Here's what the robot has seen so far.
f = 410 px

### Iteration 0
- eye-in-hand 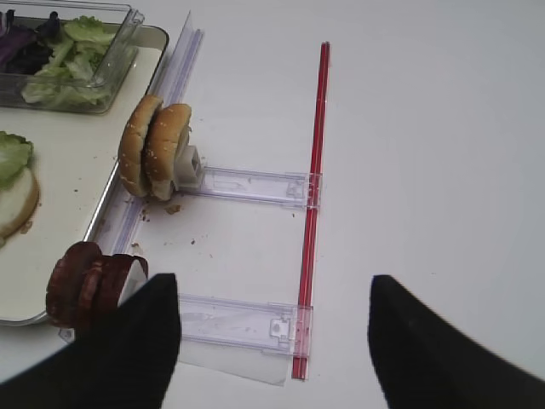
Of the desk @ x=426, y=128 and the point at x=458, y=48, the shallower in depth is the desk @ x=426, y=128.

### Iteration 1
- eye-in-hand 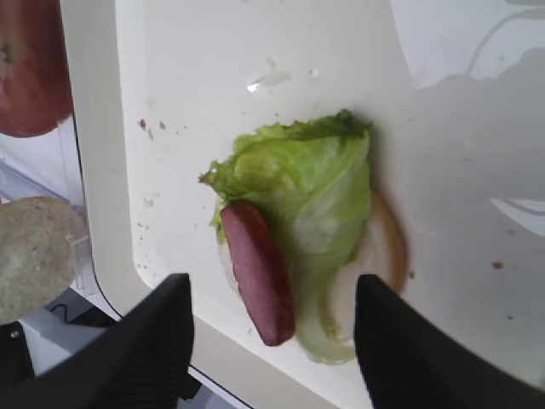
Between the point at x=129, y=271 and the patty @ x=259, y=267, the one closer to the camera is the patty @ x=259, y=267.
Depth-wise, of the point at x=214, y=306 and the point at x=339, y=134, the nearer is the point at x=339, y=134.
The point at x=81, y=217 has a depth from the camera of 29.1 centimeters.
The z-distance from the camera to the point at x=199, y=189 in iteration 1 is 22.4 centimeters.
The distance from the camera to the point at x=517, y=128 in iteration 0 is 45.0 centimeters.
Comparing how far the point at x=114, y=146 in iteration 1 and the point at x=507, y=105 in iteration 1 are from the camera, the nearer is the point at x=507, y=105 in iteration 1.
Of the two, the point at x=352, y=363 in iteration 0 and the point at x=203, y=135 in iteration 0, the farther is the point at x=203, y=135 in iteration 0.
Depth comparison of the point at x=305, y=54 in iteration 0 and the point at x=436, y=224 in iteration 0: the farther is the point at x=305, y=54 in iteration 0.
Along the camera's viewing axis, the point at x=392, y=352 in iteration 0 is 9.9 centimeters out.
